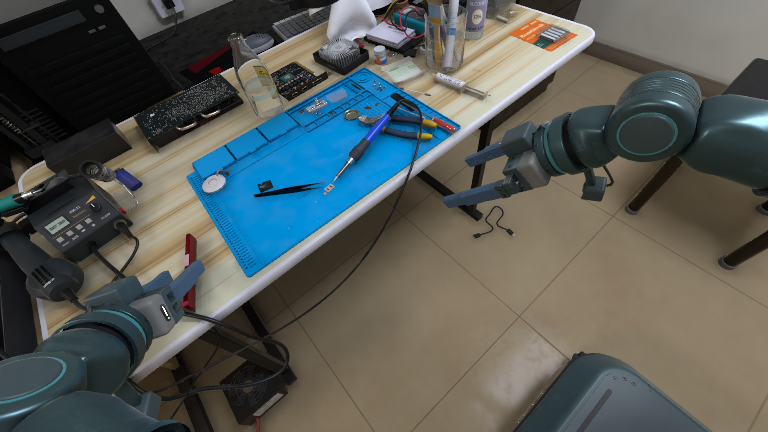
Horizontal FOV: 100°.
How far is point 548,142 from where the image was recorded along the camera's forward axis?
0.36 metres

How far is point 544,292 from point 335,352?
77.3cm

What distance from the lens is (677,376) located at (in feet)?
3.19

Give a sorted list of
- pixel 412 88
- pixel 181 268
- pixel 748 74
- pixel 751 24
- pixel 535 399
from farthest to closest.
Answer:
pixel 751 24, pixel 748 74, pixel 535 399, pixel 412 88, pixel 181 268

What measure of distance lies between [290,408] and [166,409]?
429 millimetres

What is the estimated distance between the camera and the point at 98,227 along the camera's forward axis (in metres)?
0.52

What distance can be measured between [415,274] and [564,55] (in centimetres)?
84.4

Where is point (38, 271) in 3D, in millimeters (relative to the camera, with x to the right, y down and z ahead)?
(-496, 80, 463)

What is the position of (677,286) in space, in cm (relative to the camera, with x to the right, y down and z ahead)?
(102.0, 24.5, 112.0)

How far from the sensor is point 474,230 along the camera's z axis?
133.5cm

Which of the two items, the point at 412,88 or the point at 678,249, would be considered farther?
the point at 678,249

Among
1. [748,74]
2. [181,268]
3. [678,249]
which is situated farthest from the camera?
[678,249]

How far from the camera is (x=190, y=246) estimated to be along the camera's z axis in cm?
49.3

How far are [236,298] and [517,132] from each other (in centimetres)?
43.4

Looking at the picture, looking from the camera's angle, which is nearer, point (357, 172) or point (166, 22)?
point (357, 172)

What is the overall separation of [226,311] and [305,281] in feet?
2.79

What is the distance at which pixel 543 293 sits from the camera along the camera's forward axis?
1158 millimetres

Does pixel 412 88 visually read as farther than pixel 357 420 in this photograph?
No

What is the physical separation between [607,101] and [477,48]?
134.5 centimetres

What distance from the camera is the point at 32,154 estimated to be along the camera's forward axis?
0.70 m

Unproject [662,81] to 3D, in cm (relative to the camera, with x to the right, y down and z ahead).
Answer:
(24.6, -11.9, 28.5)

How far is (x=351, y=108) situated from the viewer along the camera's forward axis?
2.199 ft

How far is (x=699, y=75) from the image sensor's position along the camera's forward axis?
5.244ft
